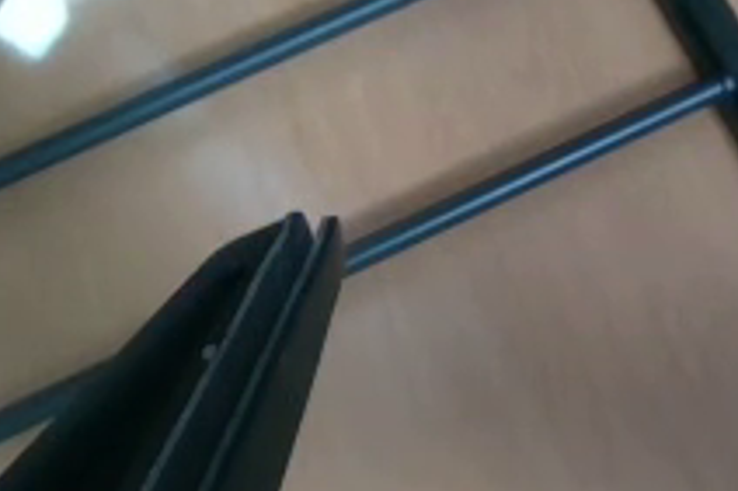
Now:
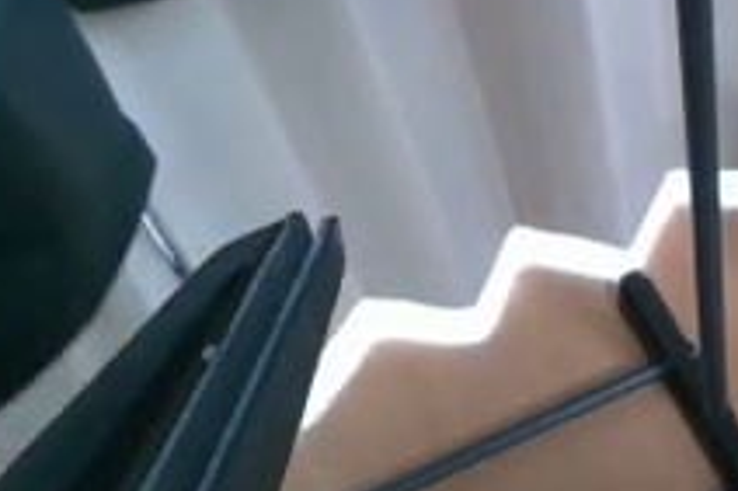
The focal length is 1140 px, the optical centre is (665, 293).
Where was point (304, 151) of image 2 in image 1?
out of view
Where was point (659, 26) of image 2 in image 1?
out of view
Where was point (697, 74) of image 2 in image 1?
out of view
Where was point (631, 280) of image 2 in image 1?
out of view
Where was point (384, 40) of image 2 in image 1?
out of view
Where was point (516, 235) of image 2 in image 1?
out of view
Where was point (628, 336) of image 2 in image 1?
out of view
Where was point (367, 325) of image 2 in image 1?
out of view
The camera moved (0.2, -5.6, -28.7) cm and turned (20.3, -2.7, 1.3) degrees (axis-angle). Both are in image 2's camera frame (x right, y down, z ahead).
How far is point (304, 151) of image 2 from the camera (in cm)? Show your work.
Same point in image 1: out of view, so can't triangulate
Depth by eye ≈ 96.1 cm
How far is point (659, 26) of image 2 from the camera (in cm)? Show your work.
Same point in image 1: out of view, so can't triangulate
Depth by eye ≈ 101.6 cm
